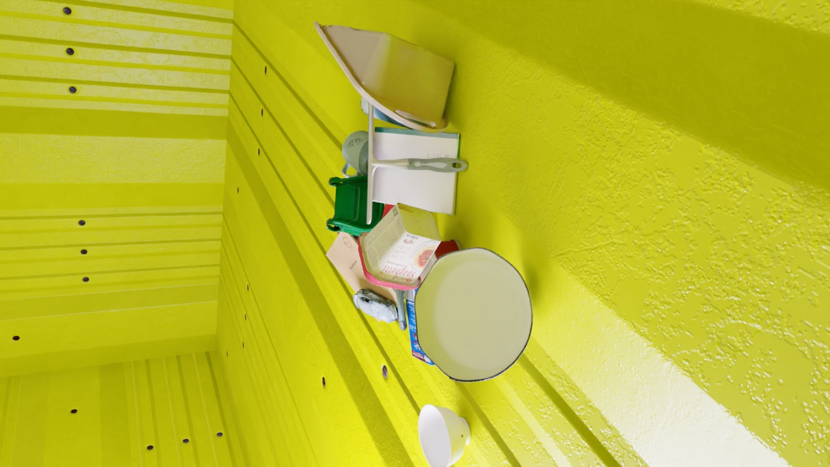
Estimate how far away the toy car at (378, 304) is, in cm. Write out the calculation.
Edge pixels: (353, 295), (397, 318)
Physical span across the view: about 11.3 cm
Span in pixels = sqrt((397 - 353)^2 + (318 - 295)^2) = 50 px
Focal length: about 600 px
Distance from the camera = focal length * physical span / span in pixels = 600 * 11.3 / 50 = 135.6 cm
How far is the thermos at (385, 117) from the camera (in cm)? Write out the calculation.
Edge pixels: (361, 98), (407, 127)
Physical span across the view: about 11.3 cm
Span in pixels = sqrt((407 - 361)^2 + (127 - 98)^2) = 54 px
Distance from the camera = focal length * physical span / span in pixels = 600 * 11.3 / 54 = 125.6 cm
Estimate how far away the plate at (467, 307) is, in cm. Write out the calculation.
Edge pixels: (473, 247), (473, 381)
Physical span across the view: about 21.0 cm
Span in pixels = 381 - 247 = 134 px
Distance from the camera = focal length * physical span / span in pixels = 600 * 21.0 / 134 = 94.0 cm
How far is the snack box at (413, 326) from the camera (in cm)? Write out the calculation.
Edge pixels: (408, 291), (423, 362)
Physical span across the view: about 14.5 cm
Span in pixels = sqrt((423 - 408)^2 + (362 - 291)^2) = 73 px
Distance from the camera = focal length * physical span / span in pixels = 600 * 14.5 / 73 = 119.2 cm
